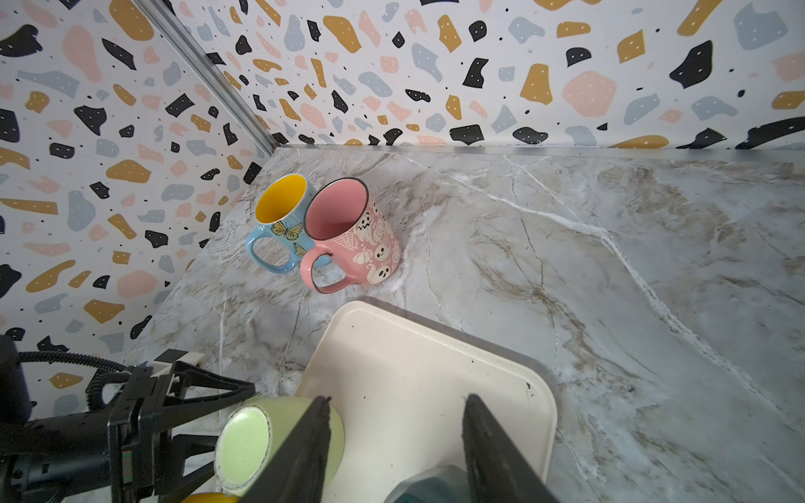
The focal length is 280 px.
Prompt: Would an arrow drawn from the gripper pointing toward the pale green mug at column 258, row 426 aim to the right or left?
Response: left

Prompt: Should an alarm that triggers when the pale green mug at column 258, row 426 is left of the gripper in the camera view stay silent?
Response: no

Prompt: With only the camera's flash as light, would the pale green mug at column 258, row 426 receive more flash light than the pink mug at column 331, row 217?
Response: yes

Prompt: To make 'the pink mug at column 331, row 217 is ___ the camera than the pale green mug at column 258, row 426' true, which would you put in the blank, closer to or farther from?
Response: farther from

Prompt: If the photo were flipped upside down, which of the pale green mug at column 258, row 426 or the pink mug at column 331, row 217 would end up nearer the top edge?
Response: the pale green mug

